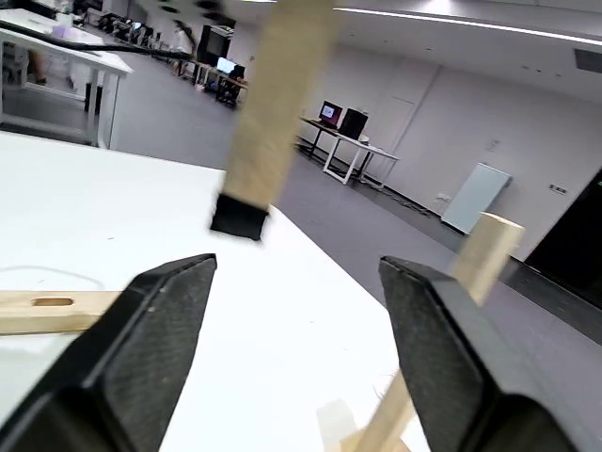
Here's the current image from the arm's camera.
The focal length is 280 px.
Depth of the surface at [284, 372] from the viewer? 30.0 centimetres
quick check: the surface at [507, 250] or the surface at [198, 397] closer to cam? the surface at [507, 250]
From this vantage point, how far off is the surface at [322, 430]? 26.0 centimetres
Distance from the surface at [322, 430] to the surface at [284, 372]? 6.4 centimetres
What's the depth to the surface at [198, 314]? 8.8 centimetres
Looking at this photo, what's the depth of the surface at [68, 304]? 25.2 centimetres
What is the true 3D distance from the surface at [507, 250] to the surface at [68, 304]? 34.4 centimetres
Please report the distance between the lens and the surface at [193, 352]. 8.5 centimetres
